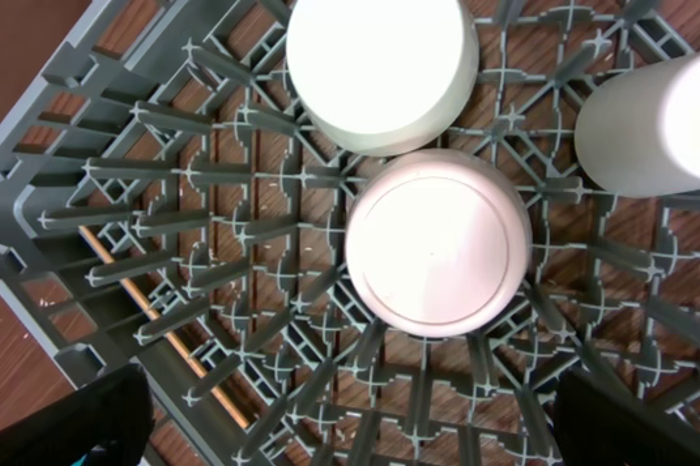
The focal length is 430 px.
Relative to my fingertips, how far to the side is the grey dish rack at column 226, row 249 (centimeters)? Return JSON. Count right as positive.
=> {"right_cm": -10.8}
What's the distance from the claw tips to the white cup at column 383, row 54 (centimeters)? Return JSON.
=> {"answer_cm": 18.7}
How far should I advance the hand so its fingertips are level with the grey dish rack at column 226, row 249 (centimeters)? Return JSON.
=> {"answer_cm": 24.9}
